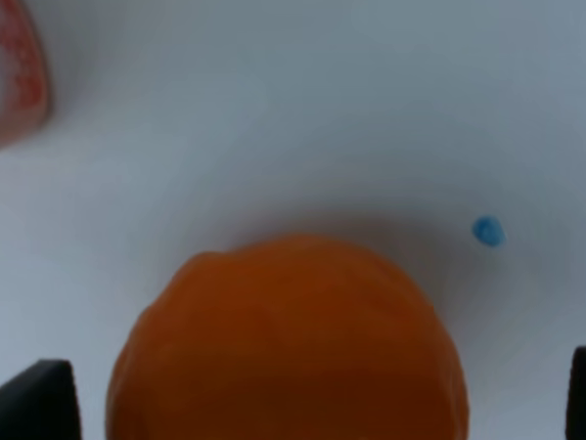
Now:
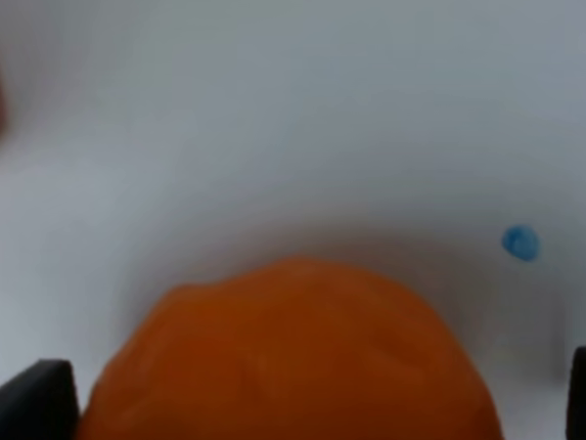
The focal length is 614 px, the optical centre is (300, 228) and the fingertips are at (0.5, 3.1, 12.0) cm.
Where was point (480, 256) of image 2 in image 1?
[453, 240]
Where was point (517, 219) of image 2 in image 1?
[486, 211]
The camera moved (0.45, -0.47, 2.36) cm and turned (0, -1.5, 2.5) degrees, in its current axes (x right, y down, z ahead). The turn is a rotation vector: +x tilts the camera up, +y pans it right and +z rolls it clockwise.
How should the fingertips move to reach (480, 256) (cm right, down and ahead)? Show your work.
Same point in image 1: (453, 240)
Lens distortion: small
With the camera's turn undone = (453, 240) rotated by (0, 1.5, -2.5) degrees = (471, 233)
Shift in y = 233 - 256 = -23 px
Pixels from centre = 233 - 228 = 5 px
Depth = (focal length * move down - pixels from centre * move ahead) / shift = (614 * (-0.47) - 5 * 2.36) / (-23) = (-288.58 - 11.8) / (-23) = -300.38 / (-23) = 13.1 cm
Right of the camera = (x - centre x) * depth / focal length = (480 - 300) * 13.1 / 614 = 3.8 cm
Down from the camera = (y - centre y) * depth / focal length = (256 - 228) * 13.1 / 614 = 0.6 cm
From the fingertips = (right, down, depth) - fingertips = (3.8, 0.6, 13.1) - (0.5, 3.1, 12.0) = (3.3, -2.5, 1.1) cm
Between the fingers? no
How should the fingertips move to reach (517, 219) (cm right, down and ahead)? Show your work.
Same point in image 1: (486, 211)
Lens distortion: small
With the camera's turn undone = (486, 211) rotated by (0, 1.5, -2.5) degrees = (503, 202)
Shift in y = 202 - 219 = -17 px
Pixels from centre = 202 - 228 = -26 px
Depth = (focal length * move down - pixels from centre * move ahead) / shift = (614 * (-0.47) - (-26) * 2.36) / (-17) = (-288.58 - (-61.36)) / (-17) = -227.22 / (-17) = 13.4 cm
Right of the camera = (x - centre x) * depth / focal length = (517 - 300) * 13.4 / 614 = 4.7 cm
Down from the camera = (y - centre y) * depth / focal length = (219 - 228) * 13.4 / 614 = -0.2 cm
From the fingertips = (right, down, depth) - fingertips = (4.7, -0.2, 13.4) - (0.5, 3.1, 12.0) = (4.2, -3.3, 1.4) cm
Between the fingers? no
